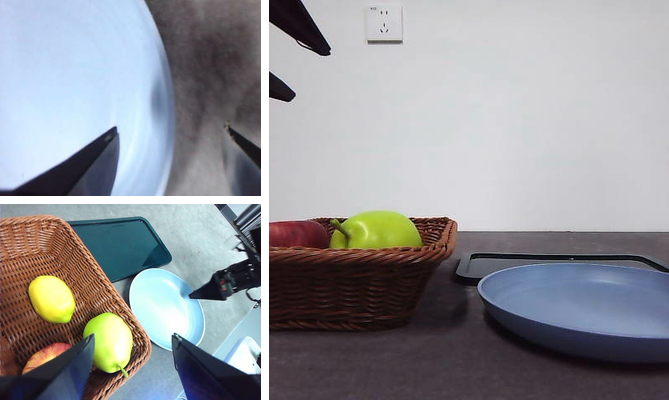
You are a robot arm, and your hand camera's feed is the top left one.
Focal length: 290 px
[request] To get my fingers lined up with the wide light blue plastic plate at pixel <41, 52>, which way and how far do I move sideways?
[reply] 3.0 inches to the left to line up with the wide light blue plastic plate at pixel <41, 52>.
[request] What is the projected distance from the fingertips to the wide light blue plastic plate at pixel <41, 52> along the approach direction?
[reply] Close to 2.4 inches.
